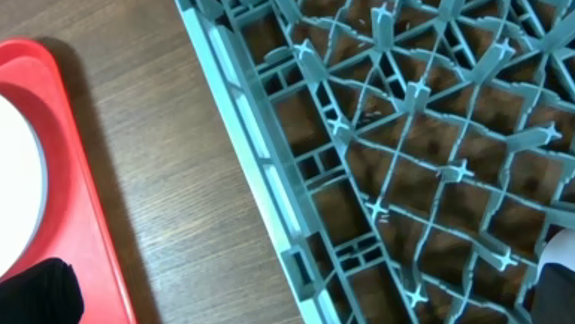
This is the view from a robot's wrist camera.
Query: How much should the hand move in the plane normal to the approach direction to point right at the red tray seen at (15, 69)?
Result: The sideways and vertical offset from the gripper's axis to the red tray seen at (15, 69) is 26.4 cm to the left and 8.0 cm down.
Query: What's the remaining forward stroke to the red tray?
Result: To be level with the red tray, the gripper must still advance 34.1 cm.
